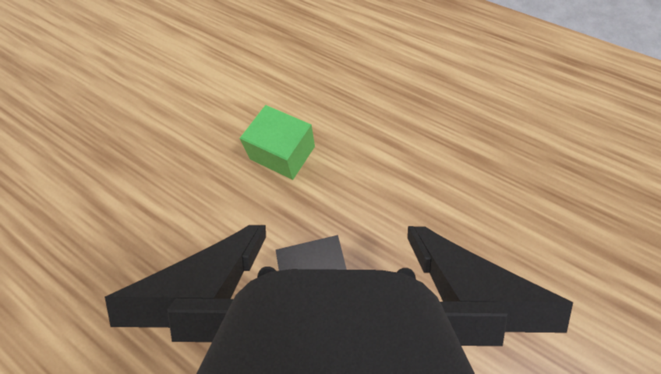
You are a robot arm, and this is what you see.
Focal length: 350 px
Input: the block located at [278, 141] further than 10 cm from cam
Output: Yes.
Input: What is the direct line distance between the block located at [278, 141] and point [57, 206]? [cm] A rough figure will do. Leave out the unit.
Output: 14
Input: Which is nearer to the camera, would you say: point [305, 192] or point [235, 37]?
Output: point [305, 192]
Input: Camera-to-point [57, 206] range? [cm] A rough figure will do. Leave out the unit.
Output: 21
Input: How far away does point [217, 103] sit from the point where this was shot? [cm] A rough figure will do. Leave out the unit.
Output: 23
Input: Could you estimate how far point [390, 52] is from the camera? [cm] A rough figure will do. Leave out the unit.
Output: 25
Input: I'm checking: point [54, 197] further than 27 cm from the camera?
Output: No.
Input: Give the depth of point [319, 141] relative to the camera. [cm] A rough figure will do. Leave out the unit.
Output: 22
